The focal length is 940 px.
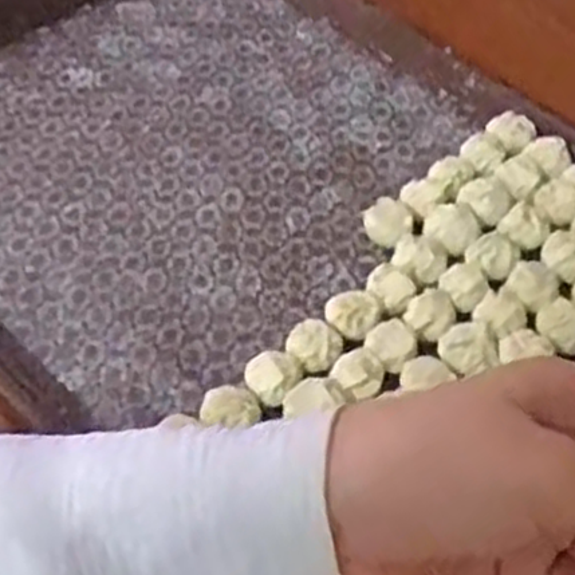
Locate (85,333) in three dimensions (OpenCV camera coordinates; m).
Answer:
(-0.088, 0.020, 0.416)

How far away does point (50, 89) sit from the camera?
52.0 cm

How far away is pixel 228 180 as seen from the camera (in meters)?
0.476

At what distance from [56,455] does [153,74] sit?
30.3cm

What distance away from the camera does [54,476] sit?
273 mm

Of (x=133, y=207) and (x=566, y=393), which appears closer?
(x=566, y=393)

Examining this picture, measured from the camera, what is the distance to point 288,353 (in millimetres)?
393

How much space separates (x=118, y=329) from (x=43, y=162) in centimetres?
11.8

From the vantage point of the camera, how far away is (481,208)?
1.467 feet

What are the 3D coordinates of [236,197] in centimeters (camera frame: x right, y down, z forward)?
(-2.5, -4.4, 46.8)

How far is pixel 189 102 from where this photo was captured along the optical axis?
51.4cm

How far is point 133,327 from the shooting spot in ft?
1.375

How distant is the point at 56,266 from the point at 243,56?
178 mm

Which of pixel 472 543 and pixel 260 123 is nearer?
pixel 472 543

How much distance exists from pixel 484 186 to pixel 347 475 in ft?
0.817

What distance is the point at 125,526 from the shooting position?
258 millimetres

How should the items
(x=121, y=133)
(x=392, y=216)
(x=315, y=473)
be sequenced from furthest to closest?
1. (x=121, y=133)
2. (x=392, y=216)
3. (x=315, y=473)

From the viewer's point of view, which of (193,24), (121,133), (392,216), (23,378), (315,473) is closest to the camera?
(315,473)

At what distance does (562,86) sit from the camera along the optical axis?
66.8 cm

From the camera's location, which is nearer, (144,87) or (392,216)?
(392,216)

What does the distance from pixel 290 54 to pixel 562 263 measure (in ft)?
0.700

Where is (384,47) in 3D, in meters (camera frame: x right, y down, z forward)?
(0.056, -0.138, 0.545)

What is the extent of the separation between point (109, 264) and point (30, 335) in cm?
5.0
